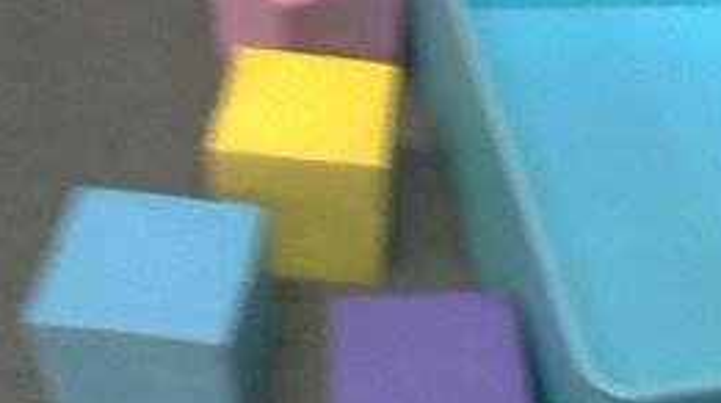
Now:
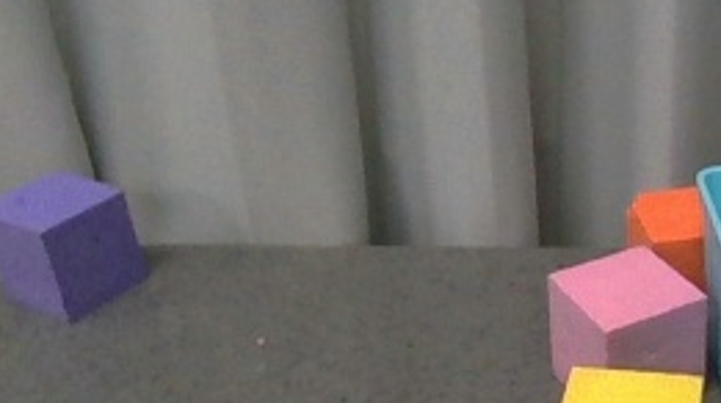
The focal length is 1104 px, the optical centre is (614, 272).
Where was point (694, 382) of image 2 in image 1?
[388, 71]
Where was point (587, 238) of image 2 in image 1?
out of view
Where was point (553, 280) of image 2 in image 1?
out of view
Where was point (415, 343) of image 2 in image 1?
[41, 6]
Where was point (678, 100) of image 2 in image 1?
out of view
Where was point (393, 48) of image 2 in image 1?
out of view
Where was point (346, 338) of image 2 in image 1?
out of view
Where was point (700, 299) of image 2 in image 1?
out of view
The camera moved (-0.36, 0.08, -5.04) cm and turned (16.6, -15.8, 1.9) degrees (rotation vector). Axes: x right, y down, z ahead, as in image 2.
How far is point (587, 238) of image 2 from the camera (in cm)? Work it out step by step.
In image 1: out of view, so can't triangulate
Depth by eye ≈ 76.3 cm
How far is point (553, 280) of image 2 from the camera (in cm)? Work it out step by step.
In image 1: out of view, so can't triangulate
Depth by eye ≈ 55.0 cm
